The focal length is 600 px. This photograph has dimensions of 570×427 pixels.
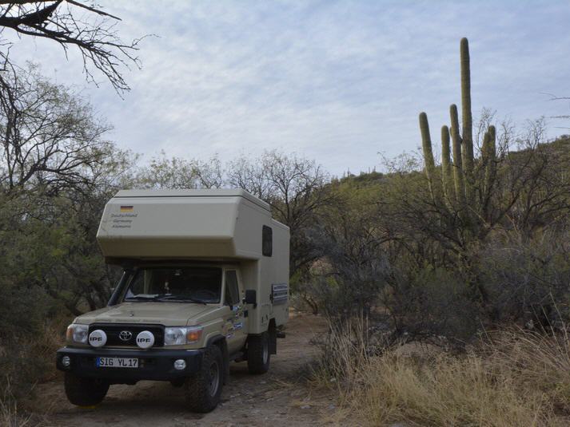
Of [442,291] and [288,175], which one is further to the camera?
[288,175]

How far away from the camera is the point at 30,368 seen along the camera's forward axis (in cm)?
721

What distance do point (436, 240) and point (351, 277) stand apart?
3978mm

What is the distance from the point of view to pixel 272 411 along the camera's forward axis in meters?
7.66

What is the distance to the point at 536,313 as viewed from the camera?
903cm

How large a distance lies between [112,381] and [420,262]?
23.1ft

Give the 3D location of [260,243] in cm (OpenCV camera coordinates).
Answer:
(-39, 47, 960)

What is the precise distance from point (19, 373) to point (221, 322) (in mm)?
2491

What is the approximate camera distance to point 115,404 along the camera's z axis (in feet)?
26.7

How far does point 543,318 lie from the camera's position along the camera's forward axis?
9.23m

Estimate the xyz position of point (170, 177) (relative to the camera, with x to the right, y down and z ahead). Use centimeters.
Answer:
(-484, -152, 2558)

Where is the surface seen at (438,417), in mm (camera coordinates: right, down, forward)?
(1575, 2091, 6186)

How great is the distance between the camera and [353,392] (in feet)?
24.6

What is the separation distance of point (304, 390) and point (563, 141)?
6719mm

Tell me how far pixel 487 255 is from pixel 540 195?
4226mm

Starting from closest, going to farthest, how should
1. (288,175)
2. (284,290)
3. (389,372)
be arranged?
(389,372), (284,290), (288,175)

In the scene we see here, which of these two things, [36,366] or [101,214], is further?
[101,214]

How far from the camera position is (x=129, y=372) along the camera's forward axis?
698 cm

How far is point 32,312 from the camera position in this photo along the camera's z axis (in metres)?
7.55

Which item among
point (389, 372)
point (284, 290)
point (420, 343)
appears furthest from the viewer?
point (284, 290)

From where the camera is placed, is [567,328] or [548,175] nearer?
[567,328]

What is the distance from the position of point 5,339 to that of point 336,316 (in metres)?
4.71

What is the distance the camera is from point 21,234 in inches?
291
